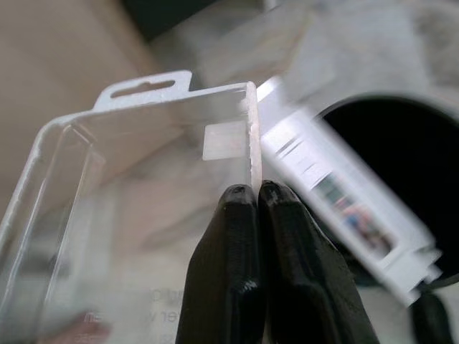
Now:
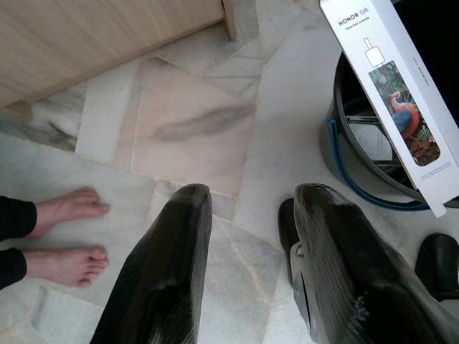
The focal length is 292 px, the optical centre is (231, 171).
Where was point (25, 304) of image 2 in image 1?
out of view
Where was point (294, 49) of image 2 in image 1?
hidden
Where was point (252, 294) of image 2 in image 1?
out of view
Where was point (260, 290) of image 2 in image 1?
out of view
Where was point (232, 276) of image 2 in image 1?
out of view
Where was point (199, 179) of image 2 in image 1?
hidden
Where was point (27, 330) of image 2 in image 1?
out of view
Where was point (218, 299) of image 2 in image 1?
out of view
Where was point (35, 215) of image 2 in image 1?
out of view
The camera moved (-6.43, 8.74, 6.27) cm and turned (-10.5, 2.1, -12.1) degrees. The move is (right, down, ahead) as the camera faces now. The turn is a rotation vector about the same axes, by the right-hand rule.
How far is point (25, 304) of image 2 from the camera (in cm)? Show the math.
Same point in image 1: out of view, so can't triangulate
Depth by eye ≈ 69.2 cm
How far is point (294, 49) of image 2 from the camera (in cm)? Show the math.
Same point in image 1: hidden, so can't triangulate
Depth by eye ≈ 69.1 cm
